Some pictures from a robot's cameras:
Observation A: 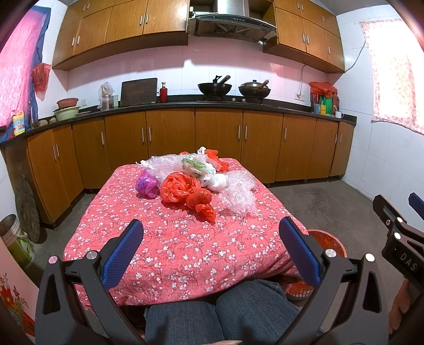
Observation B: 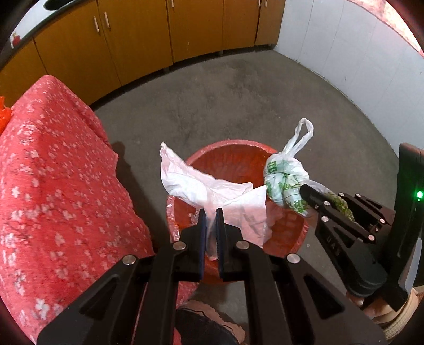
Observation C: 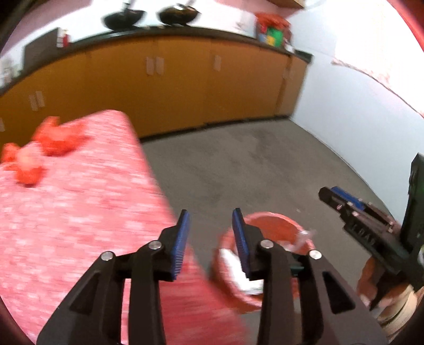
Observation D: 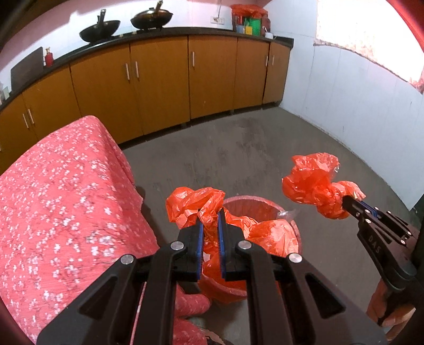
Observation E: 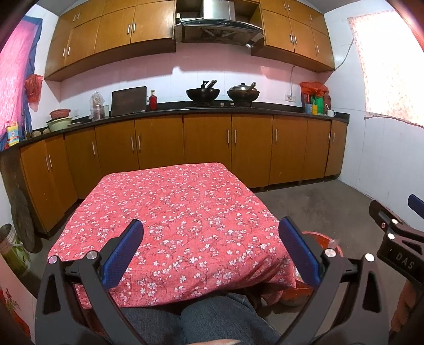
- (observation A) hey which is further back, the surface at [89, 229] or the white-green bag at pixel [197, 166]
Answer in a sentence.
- The white-green bag at pixel [197, 166] lies farther out.
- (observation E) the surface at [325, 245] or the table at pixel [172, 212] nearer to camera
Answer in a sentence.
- It's the table at pixel [172, 212].
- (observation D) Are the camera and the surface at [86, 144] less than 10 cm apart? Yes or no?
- No
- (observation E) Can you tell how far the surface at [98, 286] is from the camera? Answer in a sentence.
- The depth is 4.5 cm.
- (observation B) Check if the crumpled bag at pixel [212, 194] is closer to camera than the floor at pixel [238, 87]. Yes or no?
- Yes
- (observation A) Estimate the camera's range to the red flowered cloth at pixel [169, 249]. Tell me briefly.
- 27.2 cm, roughly.
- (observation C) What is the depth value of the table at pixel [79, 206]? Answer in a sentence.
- Its depth is about 15.9 cm.
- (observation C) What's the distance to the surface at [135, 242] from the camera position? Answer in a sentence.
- I'd say 14.5 cm.
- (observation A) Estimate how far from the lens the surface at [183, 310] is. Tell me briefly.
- Somewhere near 19.1 cm.
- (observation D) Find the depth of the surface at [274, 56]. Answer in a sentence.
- It's roughly 118.1 cm from the lens.
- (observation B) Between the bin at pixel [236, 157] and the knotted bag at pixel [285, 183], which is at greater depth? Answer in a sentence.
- The more distant is the bin.
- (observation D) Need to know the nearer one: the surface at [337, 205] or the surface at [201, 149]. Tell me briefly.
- The surface at [337, 205], I think.
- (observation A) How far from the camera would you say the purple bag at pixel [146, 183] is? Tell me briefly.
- Somewhere near 41.7 cm.
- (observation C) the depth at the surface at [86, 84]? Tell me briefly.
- Looks like 60.3 cm.
